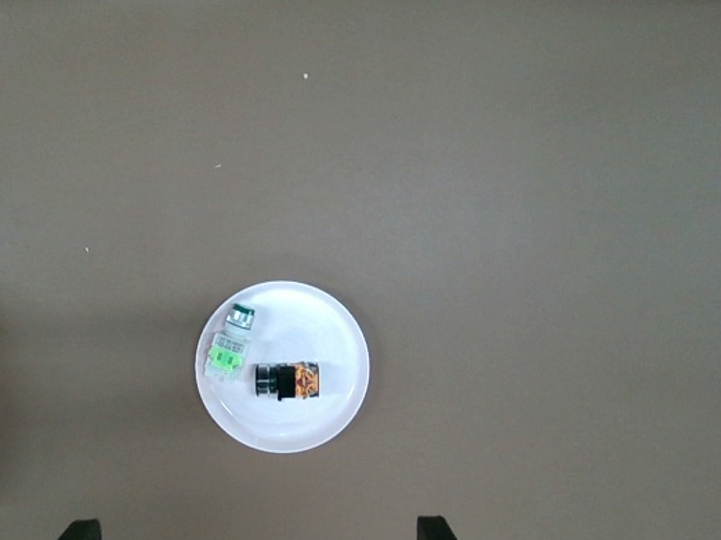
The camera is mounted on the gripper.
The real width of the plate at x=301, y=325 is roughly 7.3 inches.
